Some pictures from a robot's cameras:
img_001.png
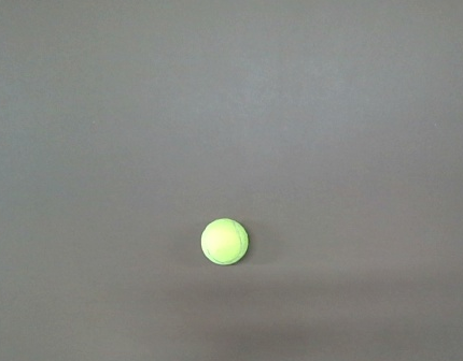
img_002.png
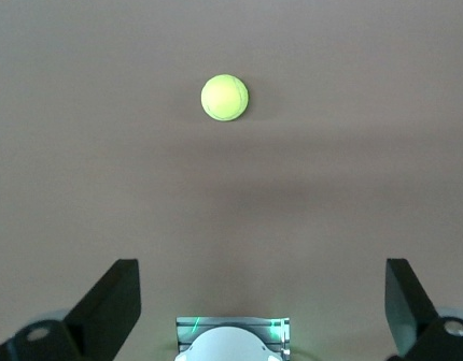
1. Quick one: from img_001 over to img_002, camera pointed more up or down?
down
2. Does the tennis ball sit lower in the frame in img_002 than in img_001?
no
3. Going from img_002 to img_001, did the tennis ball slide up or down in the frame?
down
